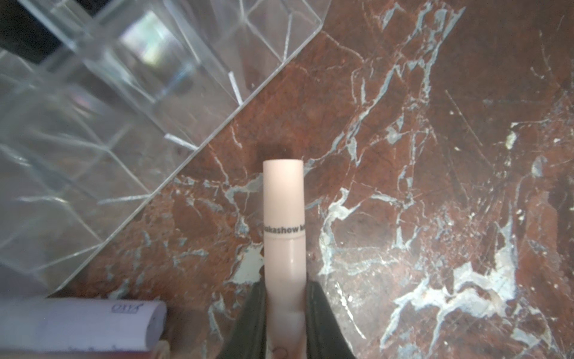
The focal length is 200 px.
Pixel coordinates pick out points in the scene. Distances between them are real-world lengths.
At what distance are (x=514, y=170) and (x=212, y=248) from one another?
0.169 meters

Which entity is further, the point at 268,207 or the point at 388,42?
the point at 388,42

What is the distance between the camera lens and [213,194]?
0.098 m

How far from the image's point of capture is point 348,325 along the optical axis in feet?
0.339

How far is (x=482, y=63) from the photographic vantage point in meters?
0.112

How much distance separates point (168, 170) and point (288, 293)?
7.5 centimetres

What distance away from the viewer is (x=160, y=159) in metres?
0.094

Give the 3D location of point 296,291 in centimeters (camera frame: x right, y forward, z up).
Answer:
(0.4, 8.3, -4.4)

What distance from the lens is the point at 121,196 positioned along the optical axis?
0.092 m

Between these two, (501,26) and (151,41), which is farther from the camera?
(501,26)

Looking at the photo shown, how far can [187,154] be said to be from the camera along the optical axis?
95mm

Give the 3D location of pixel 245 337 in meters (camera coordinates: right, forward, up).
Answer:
(-0.012, 0.063, -0.047)

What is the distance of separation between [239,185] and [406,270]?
97mm

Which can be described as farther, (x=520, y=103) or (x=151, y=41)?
(x=520, y=103)

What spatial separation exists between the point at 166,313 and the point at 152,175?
6.1cm

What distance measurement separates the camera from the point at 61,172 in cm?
9.0

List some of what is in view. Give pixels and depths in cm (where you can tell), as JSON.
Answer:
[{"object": "pale pink lipstick", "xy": [283, 217], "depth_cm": 8.3}, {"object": "clear organizer", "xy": [124, 109]}, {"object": "lilac lipstick", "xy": [78, 322], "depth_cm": 7.8}]

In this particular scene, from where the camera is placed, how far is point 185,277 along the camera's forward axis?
96 millimetres
